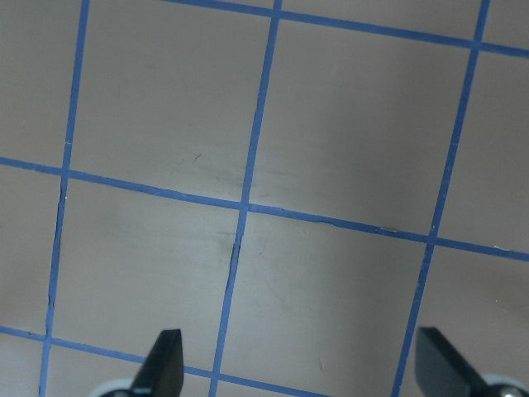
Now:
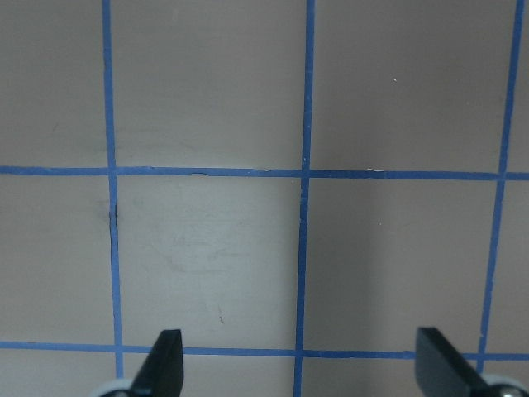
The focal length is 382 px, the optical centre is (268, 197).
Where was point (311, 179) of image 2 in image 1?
[436, 247]
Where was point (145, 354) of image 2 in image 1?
[240, 385]
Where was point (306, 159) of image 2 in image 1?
[435, 226]
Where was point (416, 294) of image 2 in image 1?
[518, 375]
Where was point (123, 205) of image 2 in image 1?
[248, 240]
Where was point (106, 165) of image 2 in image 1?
[239, 200]
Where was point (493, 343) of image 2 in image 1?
out of view
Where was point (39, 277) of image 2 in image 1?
[153, 294]
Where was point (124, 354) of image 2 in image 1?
[219, 381]
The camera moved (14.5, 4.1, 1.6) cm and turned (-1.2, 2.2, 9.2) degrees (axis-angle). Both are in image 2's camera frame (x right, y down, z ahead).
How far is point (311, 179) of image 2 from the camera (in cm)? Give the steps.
Same point in image 1: (436, 247)
Lens distortion: small
With the camera's turn undone = (436, 247) rotated by (1.2, -2.2, -9.2) degrees = (424, 212)
Disparity in x = 424 - 311 = 113 px
Pixels from centre = 424 - 268 = 156 px
Depth = (focal length * move right - pixels from centre * move ahead) / disparity = (382 * 14.5 - 156 * 1.6) / 113 = (5539 - 249.6) / 113 = 5289.4 / 113 = 46.8 cm
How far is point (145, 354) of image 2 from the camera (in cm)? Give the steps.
Same point in image 1: (240, 385)
Lens distortion: small
With the camera's turn undone = (240, 385) rotated by (1.2, -2.2, -9.2) degrees = (255, 379)
Disparity in x = 255 - 145 = 110 px
Pixels from centre = 255 - 268 = -13 px
Depth = (focal length * move right - pixels from centre * move ahead) / disparity = (382 * 14.5 - (-13) * 1.6) / 110 = (5539 - (-20.8)) / 110 = 5559.8 / 110 = 50.5 cm
